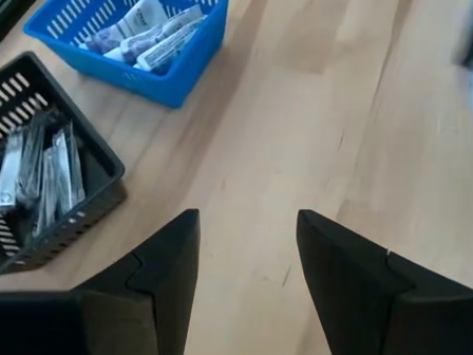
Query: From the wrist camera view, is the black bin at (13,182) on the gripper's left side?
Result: yes
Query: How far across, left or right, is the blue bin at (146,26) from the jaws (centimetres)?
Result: Just about 8.2 centimeters to the left.
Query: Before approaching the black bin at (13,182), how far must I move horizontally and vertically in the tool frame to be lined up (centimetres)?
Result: It's 17.7 centimeters to the left and 4.9 centimeters down.
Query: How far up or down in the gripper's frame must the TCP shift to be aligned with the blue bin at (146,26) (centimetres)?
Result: In gripper coordinates, the vertical correction needed to align with the blue bin at (146,26) is 7.1 centimeters up.
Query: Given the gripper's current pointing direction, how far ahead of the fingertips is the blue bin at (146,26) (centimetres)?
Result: 26.1 centimeters or so.
